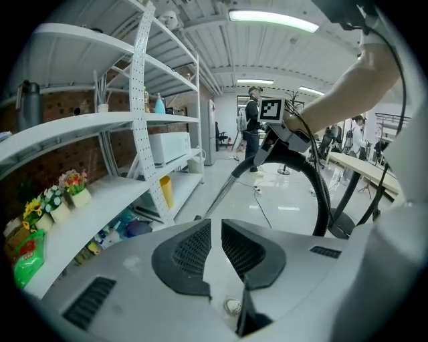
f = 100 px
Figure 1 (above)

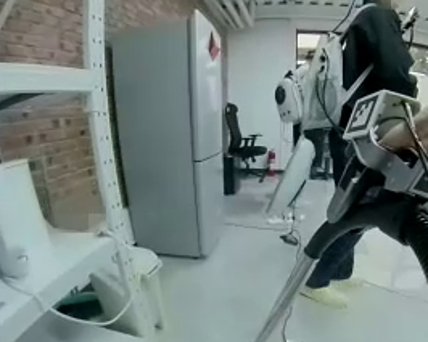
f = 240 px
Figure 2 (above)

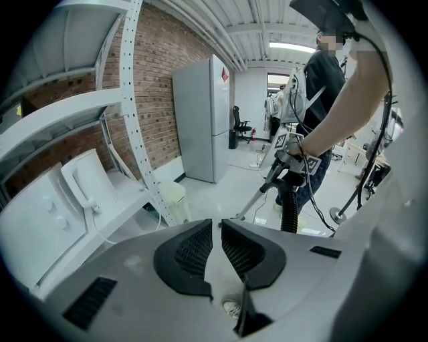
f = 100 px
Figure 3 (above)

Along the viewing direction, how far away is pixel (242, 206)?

109 centimetres.

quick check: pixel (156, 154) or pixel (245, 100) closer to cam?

Pixel (156, 154).

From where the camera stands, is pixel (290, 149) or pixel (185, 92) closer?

Pixel (290, 149).

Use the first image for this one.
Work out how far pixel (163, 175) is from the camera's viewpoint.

74 centimetres.

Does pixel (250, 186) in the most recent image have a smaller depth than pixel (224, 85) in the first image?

Yes.

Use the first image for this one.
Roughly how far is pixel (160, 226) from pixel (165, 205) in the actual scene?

19 centimetres.

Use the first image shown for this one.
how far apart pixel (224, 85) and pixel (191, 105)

333 centimetres.

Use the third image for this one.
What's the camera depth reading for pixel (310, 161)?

21 centimetres.

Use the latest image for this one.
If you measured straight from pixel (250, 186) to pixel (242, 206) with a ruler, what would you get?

38 centimetres.

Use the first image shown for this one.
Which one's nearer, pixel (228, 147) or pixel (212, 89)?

Pixel (212, 89).

